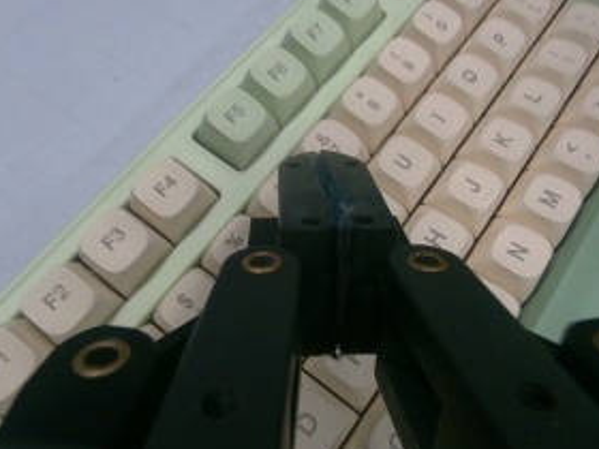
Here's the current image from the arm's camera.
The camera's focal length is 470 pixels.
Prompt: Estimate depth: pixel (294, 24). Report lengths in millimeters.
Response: Around 142 mm

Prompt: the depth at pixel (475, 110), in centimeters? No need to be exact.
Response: Around 14 cm

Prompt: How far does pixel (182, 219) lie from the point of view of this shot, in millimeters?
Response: Around 123 mm

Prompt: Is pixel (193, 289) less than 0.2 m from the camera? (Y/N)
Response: Y

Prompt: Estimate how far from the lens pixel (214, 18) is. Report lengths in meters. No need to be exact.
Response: Around 0.20 m

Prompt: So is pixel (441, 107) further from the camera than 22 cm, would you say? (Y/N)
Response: N

